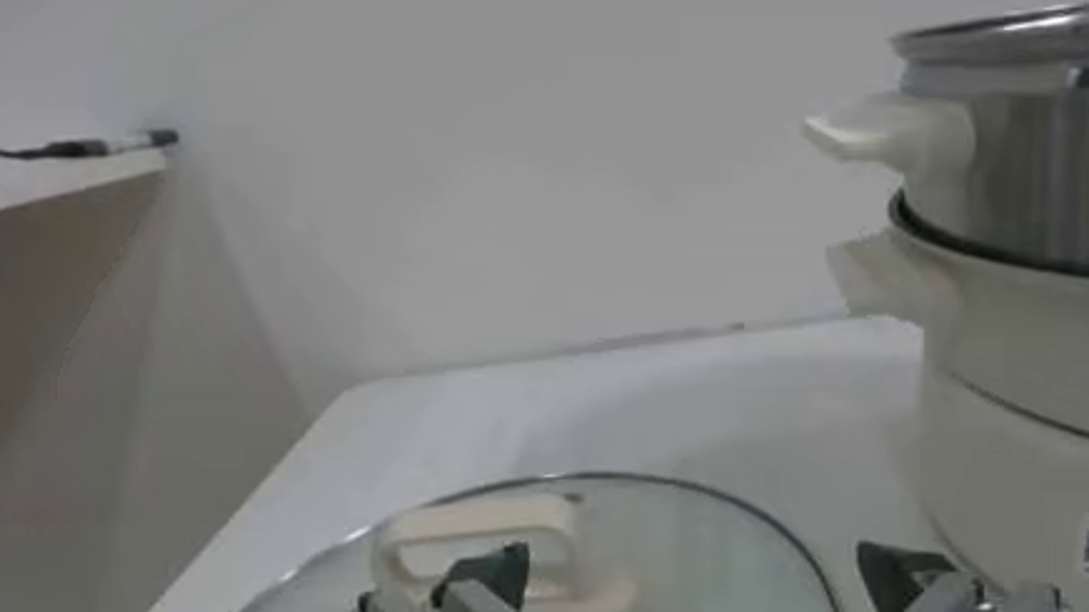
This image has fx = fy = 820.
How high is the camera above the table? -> 234 mm.
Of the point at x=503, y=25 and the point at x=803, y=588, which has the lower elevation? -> The point at x=803, y=588.
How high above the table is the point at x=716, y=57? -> 211 mm.
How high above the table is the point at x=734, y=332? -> 0 mm.
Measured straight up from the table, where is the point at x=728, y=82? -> 193 mm.
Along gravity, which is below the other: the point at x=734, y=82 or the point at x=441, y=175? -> The point at x=441, y=175.
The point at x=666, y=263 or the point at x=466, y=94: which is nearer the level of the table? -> The point at x=666, y=263.
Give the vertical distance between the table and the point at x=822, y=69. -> 192 mm.
